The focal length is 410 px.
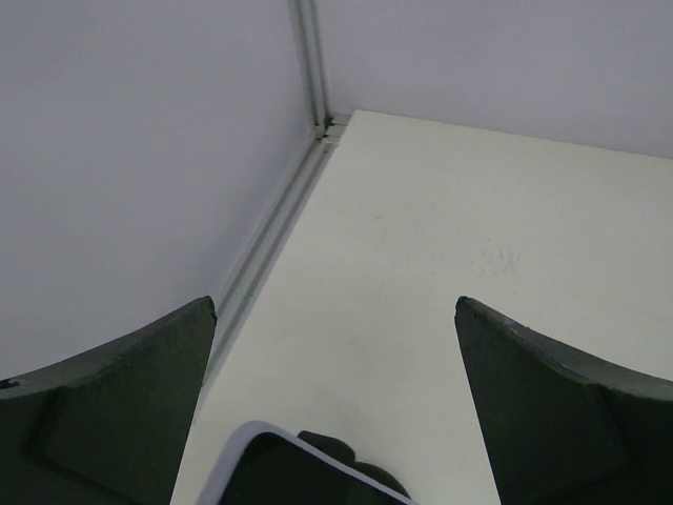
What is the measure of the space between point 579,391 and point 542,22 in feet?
1.784

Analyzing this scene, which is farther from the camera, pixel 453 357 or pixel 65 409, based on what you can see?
pixel 453 357

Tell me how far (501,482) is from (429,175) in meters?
0.506

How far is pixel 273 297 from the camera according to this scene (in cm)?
48.9

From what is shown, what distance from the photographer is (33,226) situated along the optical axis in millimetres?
287

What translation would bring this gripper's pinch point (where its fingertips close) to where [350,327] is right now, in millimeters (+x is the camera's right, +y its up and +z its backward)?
(15, -58, -307)

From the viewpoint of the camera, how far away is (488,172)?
22.36 inches

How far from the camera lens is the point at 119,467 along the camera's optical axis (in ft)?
0.280

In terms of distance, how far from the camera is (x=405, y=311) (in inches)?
18.16

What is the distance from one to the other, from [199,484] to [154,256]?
222 mm

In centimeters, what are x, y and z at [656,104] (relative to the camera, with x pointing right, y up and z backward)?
(39.6, 19.3, -50.9)

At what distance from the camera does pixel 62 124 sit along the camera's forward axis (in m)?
0.289

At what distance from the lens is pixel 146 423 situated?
9.7cm

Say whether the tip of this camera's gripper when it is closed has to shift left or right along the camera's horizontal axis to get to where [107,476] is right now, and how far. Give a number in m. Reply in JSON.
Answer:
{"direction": "left", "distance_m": 0.045}

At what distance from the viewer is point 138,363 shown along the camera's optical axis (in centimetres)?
9.4

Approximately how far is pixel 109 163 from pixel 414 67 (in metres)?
0.429

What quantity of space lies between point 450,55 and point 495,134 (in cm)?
13.5

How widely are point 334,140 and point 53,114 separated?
0.440 metres

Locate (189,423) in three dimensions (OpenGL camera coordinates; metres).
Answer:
(-0.046, -0.050, -0.126)

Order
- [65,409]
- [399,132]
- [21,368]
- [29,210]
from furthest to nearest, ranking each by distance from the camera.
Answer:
[399,132], [21,368], [29,210], [65,409]

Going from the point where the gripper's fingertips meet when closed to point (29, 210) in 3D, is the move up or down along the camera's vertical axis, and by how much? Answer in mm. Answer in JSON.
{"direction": "up", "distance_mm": 50}

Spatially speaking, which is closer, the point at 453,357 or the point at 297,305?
the point at 453,357

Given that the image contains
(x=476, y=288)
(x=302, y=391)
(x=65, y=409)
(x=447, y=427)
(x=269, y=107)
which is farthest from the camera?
(x=269, y=107)

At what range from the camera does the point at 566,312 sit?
44.2 centimetres

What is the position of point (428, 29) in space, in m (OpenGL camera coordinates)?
(0.117, 0.298, -0.532)

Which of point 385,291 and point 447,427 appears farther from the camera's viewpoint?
point 385,291

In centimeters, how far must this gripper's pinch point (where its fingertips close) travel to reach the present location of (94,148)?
27.3
